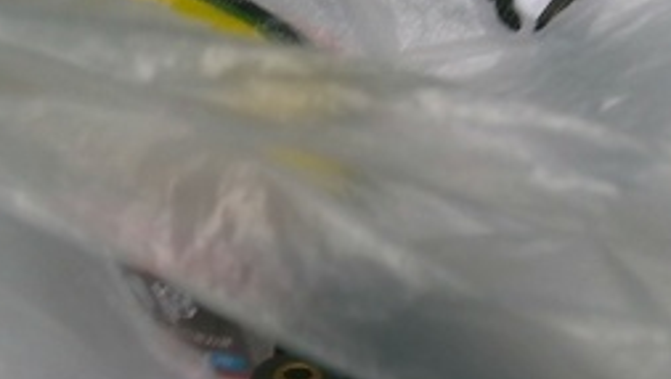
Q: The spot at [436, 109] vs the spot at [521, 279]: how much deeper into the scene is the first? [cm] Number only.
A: 3.3
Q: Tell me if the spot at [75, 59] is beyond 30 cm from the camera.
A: No
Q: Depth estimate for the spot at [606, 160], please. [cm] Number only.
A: 19.6
